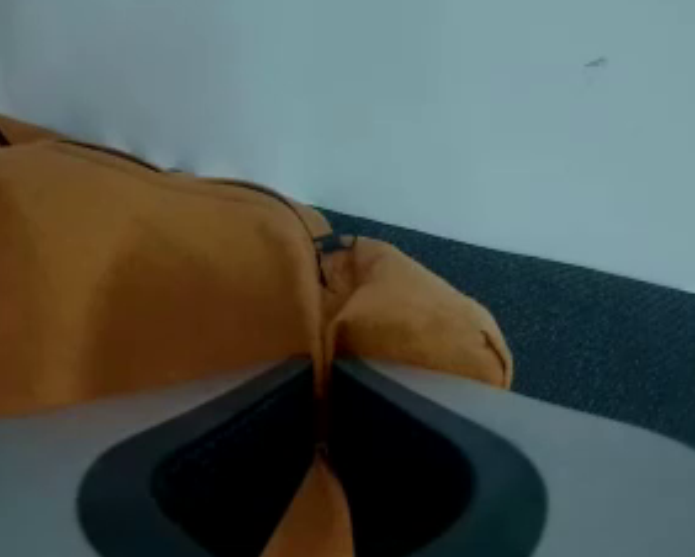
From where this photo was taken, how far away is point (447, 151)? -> around 0.215 m
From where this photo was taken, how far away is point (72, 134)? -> around 0.338 m
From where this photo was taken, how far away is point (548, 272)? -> around 0.229 m
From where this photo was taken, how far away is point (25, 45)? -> around 0.274 m
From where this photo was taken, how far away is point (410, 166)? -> around 0.231 m
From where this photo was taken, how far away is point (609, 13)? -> around 0.132 m
